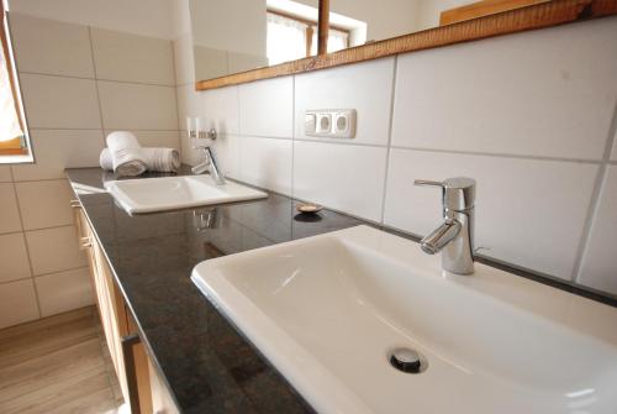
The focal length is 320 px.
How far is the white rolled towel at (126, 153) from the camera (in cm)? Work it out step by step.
Opposite edges: (118, 130), (132, 176)
Physical size ~ 19.1 cm
Size in pixels = sqrt((132 - 118)**2 + (176 - 130)**2) = 48 px
Distance from the camera = focal length * physical size / size in pixels = 320 * 19.1 / 48 = 127.3 cm
